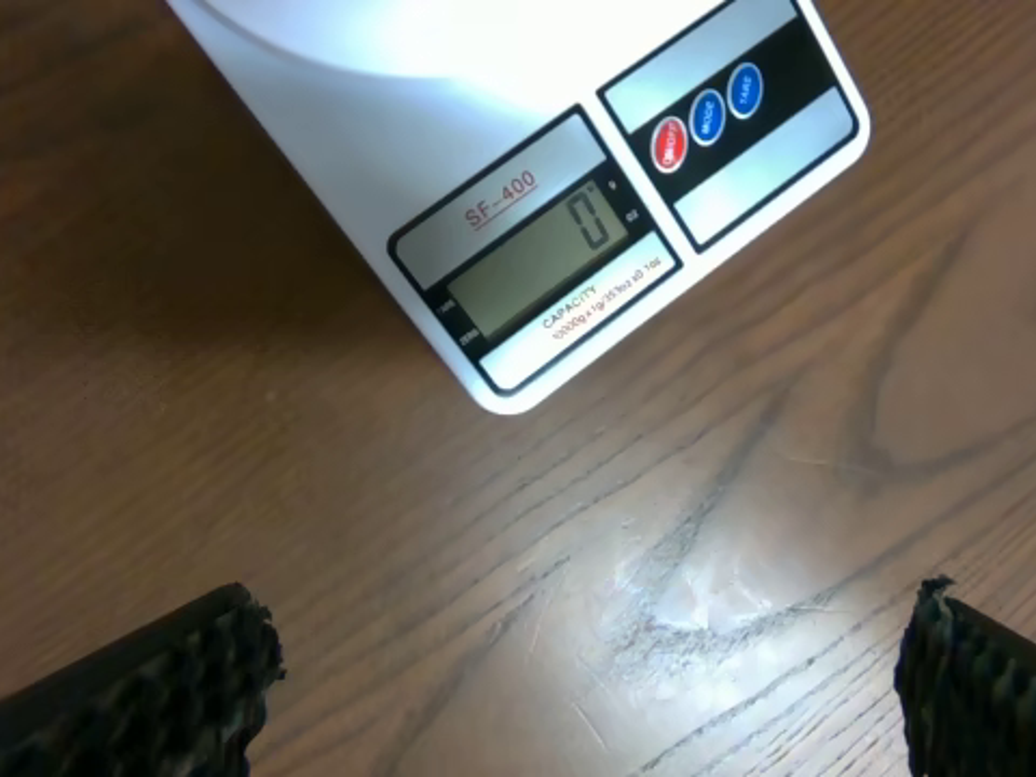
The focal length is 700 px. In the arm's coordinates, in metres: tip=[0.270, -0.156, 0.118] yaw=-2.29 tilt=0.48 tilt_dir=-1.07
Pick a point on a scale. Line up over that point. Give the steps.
Scale: pixel (551, 150)
Spot straight below the gripper: (518, 493)
Gap right in the image ~ 0.007 m
Gap up in the image ~ 0.100 m
Image right, in the arm's axes = (cos(yaw), sin(yaw)) = (cos(-2.29), sin(-2.29)) = (-0.659, -0.752)
Image up, in the arm's axes = (-sin(yaw), cos(yaw)) = (0.752, -0.659)
Move = gap right * image right + gap up * image up = 0.007 * (-0.659, -0.752) + 0.100 * (0.752, -0.659) = (0.071, -0.071) m
Goal = tip + move = (0.270, -0.156) + (0.071, -0.071) = (0.341, -0.227) m
Distance to move = sqrt(0.071**2 + (-0.071)**2) = 0.100 m
Lined up already (within 0.02 m)? 0.100 >= 0.02, so no
